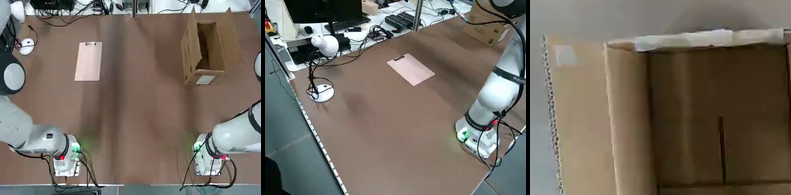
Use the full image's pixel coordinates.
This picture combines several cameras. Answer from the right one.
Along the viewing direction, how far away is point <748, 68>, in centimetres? About 58.2 centimetres from the camera.
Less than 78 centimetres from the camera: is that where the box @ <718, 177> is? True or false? true
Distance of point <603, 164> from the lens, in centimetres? Its depth is about 40.3 centimetres.
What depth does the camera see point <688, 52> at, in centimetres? It's 60.1 centimetres away.
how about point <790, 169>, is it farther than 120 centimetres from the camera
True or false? false
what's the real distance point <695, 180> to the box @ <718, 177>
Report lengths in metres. They're about 0.039 metres apart.
